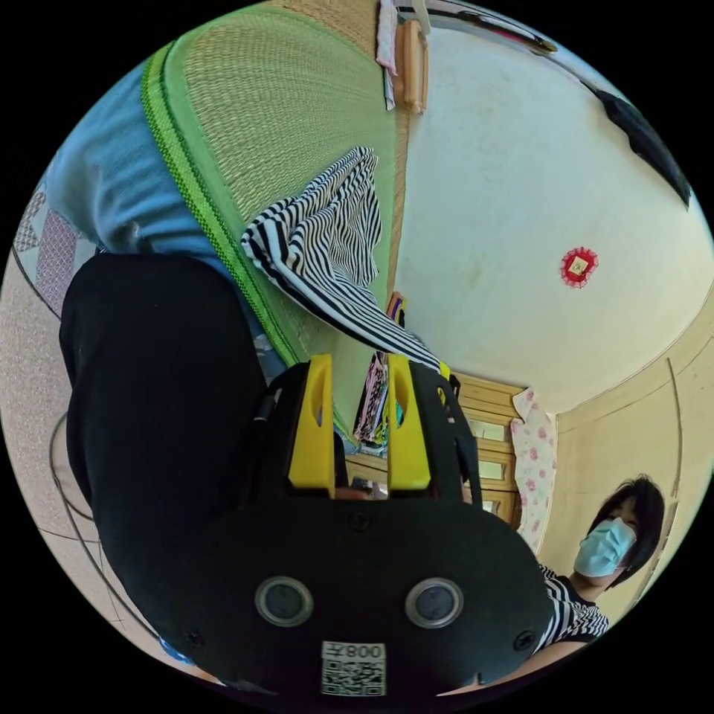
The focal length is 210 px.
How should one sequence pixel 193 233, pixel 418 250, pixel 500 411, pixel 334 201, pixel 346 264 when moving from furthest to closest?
pixel 500 411
pixel 418 250
pixel 346 264
pixel 334 201
pixel 193 233

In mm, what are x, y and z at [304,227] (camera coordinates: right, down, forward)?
(-65, -160, 211)

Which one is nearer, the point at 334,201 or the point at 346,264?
the point at 334,201

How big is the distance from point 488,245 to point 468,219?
0.240 m

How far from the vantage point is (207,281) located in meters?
0.148

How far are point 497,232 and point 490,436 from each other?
2.327m

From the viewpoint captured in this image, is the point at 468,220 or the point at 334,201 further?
the point at 468,220

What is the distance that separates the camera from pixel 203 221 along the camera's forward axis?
0.110 metres

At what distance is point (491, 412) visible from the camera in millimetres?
2380

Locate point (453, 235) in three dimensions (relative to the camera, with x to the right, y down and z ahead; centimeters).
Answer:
(65.6, -90.0, 122.9)

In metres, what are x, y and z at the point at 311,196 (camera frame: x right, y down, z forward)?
(-0.063, -0.216, 0.217)

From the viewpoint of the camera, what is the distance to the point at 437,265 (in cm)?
149.0

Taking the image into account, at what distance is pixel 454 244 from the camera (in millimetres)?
1282

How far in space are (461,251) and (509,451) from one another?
7.898ft

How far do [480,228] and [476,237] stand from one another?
7.6 centimetres

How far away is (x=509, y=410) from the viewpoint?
2.349 m

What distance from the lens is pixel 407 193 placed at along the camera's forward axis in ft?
3.536

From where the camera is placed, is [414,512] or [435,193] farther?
[435,193]

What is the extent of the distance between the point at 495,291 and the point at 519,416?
6.066ft

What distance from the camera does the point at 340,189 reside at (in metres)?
0.297

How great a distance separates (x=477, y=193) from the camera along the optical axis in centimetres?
90.9

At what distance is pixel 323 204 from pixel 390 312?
1.512 metres

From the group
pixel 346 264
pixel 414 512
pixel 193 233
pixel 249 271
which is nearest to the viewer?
pixel 414 512
